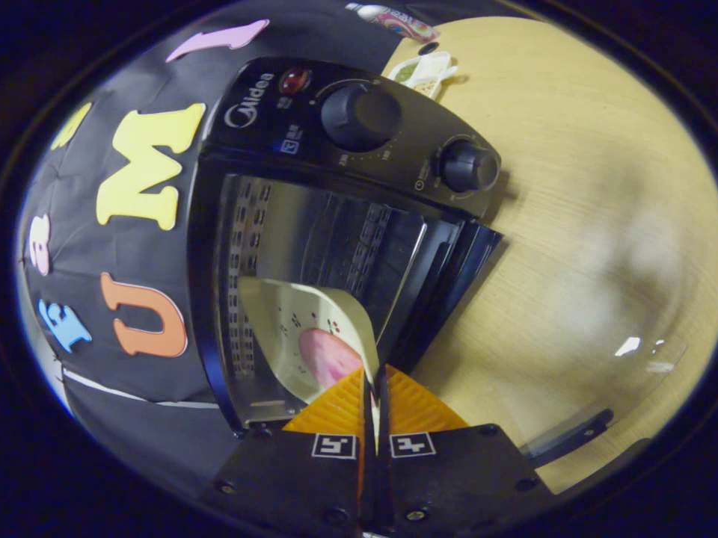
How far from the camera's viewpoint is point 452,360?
0.208m

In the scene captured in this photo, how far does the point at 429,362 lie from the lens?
232 mm

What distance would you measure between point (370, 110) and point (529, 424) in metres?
0.270

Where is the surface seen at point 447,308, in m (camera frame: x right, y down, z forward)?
(0.073, 0.038, 0.186)

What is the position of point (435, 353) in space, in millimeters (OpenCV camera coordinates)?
(80, 100, 227)

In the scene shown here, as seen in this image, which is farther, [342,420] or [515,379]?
[515,379]

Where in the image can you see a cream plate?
(286,329)

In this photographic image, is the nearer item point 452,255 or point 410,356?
point 452,255

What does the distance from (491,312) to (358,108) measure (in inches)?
7.63

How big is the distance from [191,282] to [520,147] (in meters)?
0.263

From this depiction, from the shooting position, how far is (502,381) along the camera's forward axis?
157 millimetres

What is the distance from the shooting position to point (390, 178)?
0.110 meters

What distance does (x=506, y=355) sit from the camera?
160 millimetres

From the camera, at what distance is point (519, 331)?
154 mm

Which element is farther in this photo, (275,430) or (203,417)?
(203,417)

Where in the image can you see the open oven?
[309,224]

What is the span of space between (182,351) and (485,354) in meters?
0.848

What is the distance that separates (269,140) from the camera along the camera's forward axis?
2.99 inches

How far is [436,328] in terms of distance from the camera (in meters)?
0.194
